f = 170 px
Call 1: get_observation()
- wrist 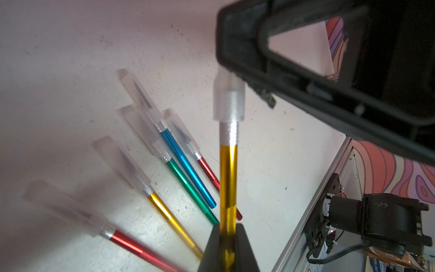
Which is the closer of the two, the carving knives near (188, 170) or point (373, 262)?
The carving knives near (188, 170) is nearer the lens.
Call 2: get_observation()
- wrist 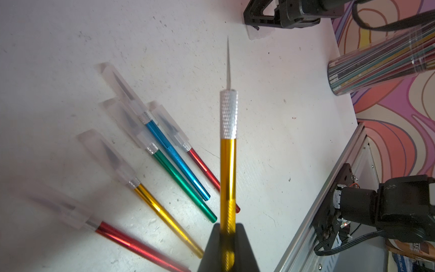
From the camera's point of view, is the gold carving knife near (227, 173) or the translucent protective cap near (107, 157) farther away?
The farther one is the translucent protective cap.
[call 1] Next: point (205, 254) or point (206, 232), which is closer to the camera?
Point (205, 254) is nearer the lens.
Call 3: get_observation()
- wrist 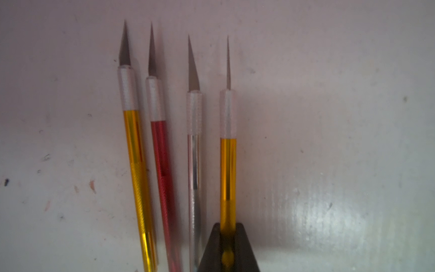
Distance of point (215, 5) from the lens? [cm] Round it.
I'd say 8 cm.
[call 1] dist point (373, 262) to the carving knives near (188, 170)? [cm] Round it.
About 83 cm, straight-line.
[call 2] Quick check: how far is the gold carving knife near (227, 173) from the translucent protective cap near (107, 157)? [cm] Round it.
Looks like 11 cm.
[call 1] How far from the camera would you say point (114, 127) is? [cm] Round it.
Approximately 13 cm.
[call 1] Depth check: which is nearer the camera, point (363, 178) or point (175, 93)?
The nearer one is point (175, 93).
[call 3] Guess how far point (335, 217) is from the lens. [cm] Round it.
Point (335, 217) sits about 8 cm away.
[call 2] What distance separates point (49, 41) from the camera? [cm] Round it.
Depth: 12 cm.
